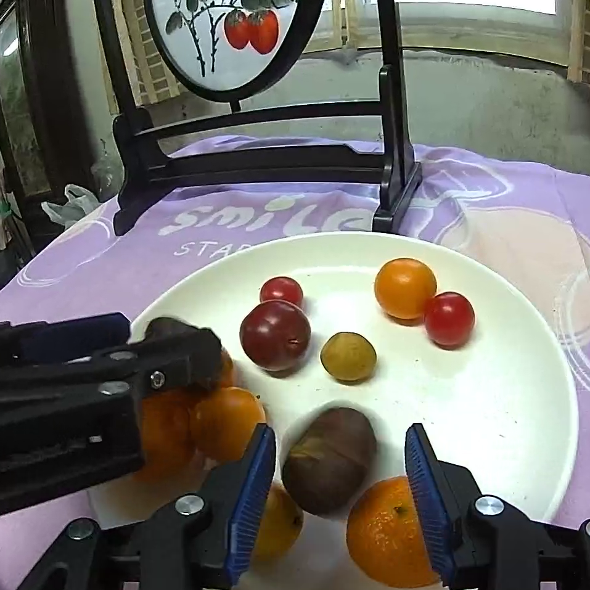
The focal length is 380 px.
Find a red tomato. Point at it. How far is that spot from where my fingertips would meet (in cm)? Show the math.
Where the fingertips would meet: pixel (344, 442), depth ≈ 12.9 cm
Red tomato: pixel (450, 319), depth ≈ 20.2 cm
Forward = object depth − fingertip depth = 20.2 − 12.9 = 7.3 cm
Right of the fingertips ≈ 5.9 cm
Down from the fingertips ≈ -4.6 cm
Total distance = √(forward² + right² + down²) = √(7.3² + 5.9² + (-4.6)²) = 10.5 cm
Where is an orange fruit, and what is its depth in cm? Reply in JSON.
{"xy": [385, 542], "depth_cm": 11.6}
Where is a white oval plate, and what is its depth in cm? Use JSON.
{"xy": [494, 402], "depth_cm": 18.4}
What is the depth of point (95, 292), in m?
0.307
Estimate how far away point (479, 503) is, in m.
0.073
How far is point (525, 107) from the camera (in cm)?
70.1
